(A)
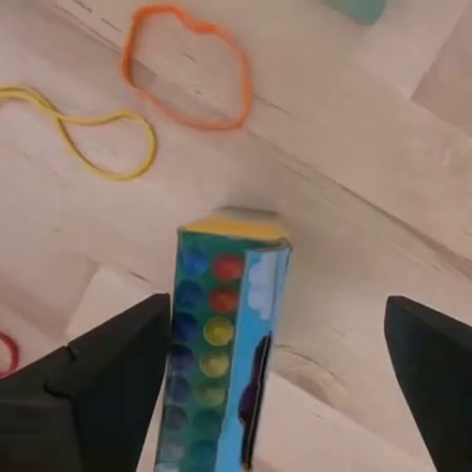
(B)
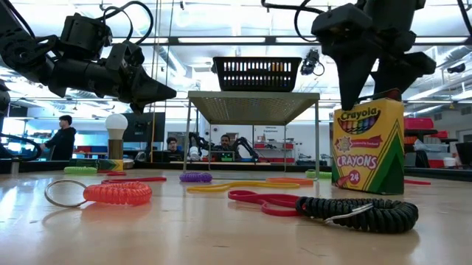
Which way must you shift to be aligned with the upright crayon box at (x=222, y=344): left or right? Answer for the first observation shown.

left

